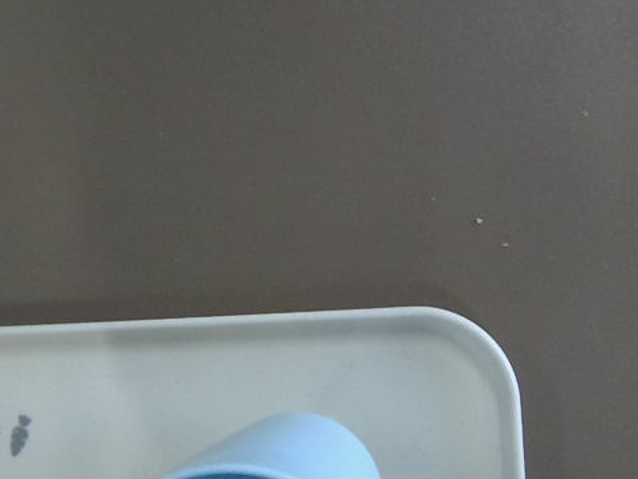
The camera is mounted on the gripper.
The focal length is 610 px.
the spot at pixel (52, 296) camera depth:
9.9 inches
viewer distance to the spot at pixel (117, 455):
9.6 inches
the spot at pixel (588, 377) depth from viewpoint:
8.6 inches
